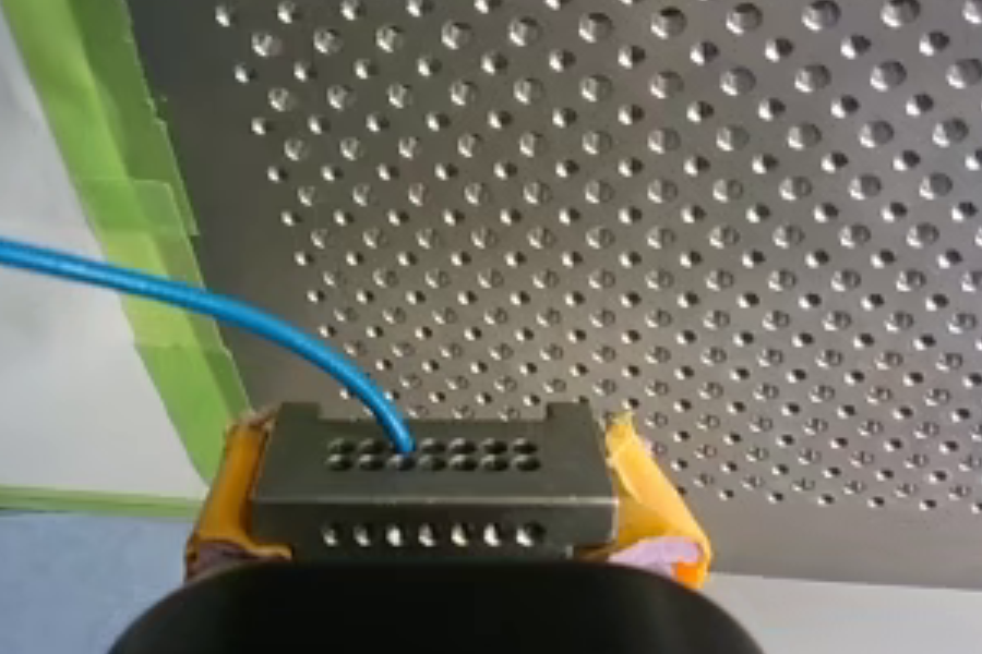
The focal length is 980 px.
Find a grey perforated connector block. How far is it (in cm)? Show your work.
Pixel: (499, 492)
Endpoints: (256, 482), (610, 482)
Size in the image = 610 - 256 = 354 px
Actual size: about 4.1 cm
Distance from the camera = focal length * actual size / size in the image = 980 * 4.1 / 354 = 11.4 cm
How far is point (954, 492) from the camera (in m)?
0.41
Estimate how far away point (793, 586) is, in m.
0.48
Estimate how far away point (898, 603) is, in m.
0.48
